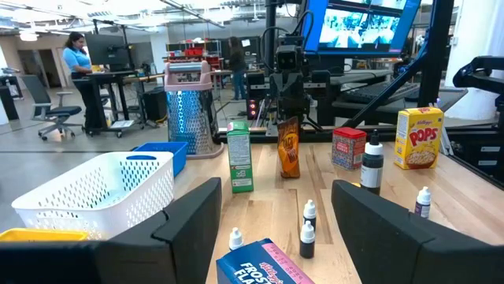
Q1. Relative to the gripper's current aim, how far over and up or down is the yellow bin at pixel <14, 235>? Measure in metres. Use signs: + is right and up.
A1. [-0.308, -0.158]

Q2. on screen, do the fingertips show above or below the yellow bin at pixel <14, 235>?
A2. above

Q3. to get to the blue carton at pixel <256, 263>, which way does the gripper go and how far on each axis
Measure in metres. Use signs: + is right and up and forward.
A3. [-0.009, -0.070, 0.029]

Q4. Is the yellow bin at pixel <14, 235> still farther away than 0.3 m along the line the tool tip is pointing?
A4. no

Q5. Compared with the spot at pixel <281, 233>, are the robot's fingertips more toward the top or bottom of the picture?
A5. top

